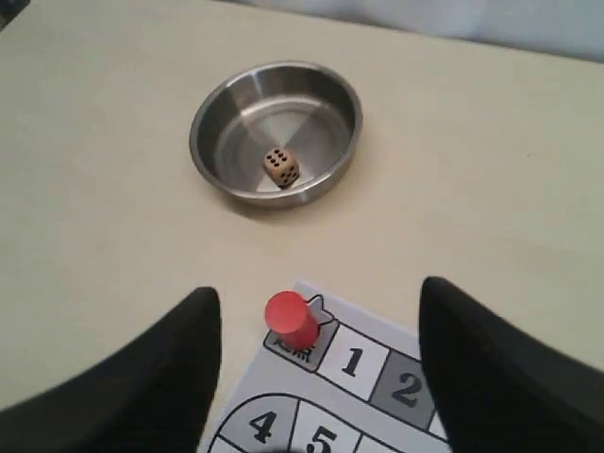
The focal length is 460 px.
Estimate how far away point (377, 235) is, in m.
0.44
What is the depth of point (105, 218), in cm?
50.3
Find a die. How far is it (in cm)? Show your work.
Location: (279, 162)
Edges: (269, 151), (294, 180)
Size in the image = √((294 - 269)² + (180 - 151)²) = 38 px
True size ≈ 3.9 cm
Distance from the camera = focal length · true size / size in the image = 460 · 3.9 / 38 = 47.2 cm
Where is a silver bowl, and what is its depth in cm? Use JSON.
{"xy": [294, 106], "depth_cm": 53.6}
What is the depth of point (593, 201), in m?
0.42
